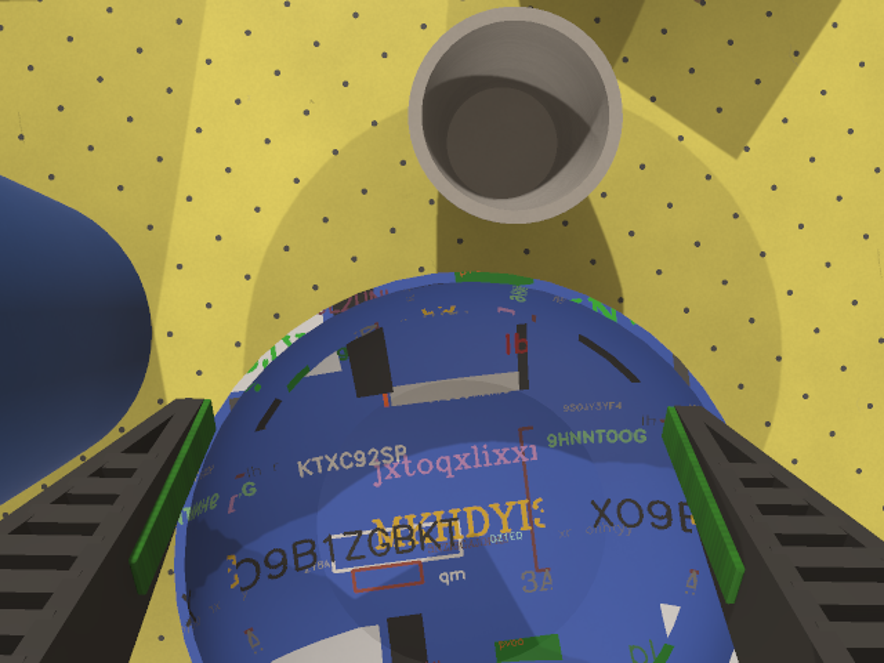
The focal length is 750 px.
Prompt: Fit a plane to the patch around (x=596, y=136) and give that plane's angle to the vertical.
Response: 10°.

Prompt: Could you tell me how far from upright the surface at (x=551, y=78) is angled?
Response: 15°.

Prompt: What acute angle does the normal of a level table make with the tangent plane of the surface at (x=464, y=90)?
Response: 17°.

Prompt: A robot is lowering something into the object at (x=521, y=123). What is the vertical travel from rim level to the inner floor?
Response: 28 millimeters.

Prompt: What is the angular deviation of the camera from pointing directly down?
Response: 3°.

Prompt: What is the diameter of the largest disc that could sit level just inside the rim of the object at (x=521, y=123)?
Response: 41 millimeters.

